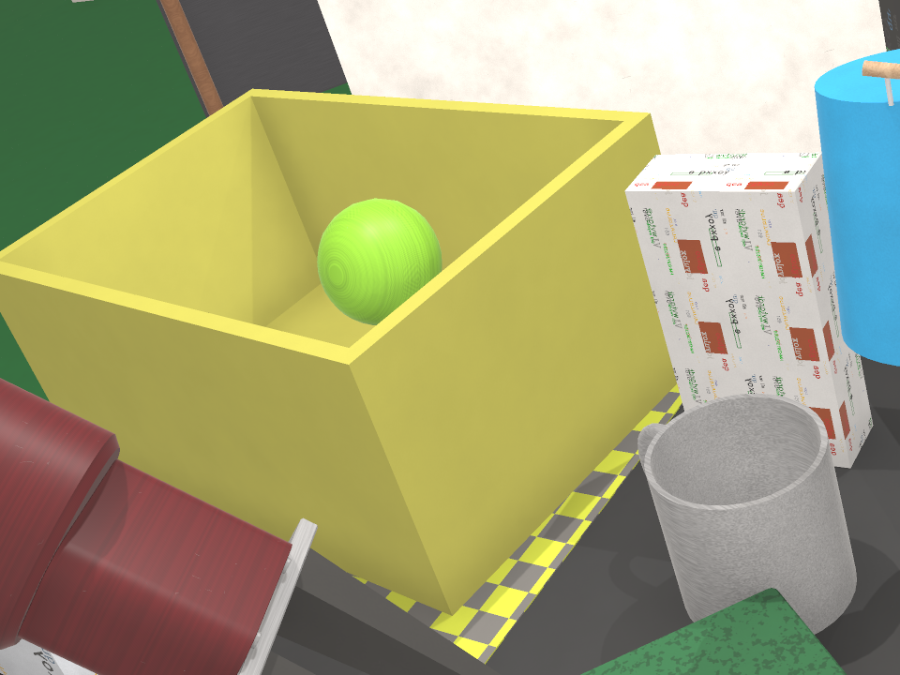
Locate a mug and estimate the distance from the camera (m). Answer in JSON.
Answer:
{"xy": [759, 532], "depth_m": 0.643}

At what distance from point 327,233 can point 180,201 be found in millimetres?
194

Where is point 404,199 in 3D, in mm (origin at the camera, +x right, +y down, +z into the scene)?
(-33, -100, 1013)

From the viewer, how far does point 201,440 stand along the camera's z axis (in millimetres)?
858

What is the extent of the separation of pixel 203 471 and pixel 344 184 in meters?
0.27

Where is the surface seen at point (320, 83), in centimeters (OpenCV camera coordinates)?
(-21.9, -42.7, 236.7)

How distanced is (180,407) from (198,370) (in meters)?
0.06

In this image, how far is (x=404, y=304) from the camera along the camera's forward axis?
717 millimetres

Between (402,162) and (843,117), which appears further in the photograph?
(402,162)

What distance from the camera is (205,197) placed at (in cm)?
105.4

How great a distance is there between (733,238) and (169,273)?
18.83 inches

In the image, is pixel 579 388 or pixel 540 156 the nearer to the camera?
pixel 579 388

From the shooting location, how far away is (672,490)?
712 mm

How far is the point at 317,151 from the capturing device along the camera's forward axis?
1052mm

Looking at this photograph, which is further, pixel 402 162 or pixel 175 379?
pixel 402 162

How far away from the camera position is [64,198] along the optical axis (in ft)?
13.31

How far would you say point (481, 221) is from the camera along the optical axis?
0.97 m

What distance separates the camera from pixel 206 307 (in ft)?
3.51
